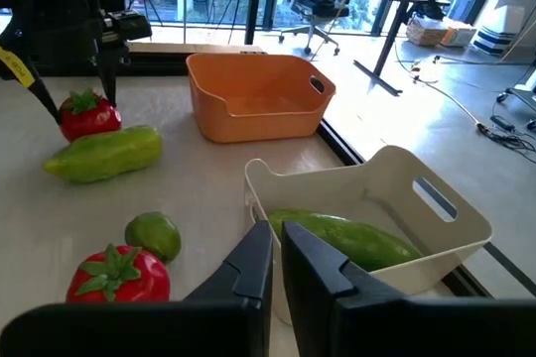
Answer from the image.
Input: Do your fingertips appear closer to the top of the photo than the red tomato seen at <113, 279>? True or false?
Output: True.
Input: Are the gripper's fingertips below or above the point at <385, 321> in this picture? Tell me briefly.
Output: The gripper's fingertips appear above the point at <385, 321> in the picture.
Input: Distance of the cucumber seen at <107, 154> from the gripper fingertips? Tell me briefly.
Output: My estimate: 29.4cm.
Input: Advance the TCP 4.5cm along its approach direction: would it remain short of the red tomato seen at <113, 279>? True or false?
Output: True
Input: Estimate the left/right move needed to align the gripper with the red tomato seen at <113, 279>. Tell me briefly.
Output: Estimate: 10.1cm to the left.
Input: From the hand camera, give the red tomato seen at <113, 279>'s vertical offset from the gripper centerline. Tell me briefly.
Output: 7.9cm down in the wrist view.
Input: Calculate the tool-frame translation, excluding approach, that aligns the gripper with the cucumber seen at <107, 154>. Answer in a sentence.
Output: Move the gripper 16.7cm to the left and 4.0cm down.
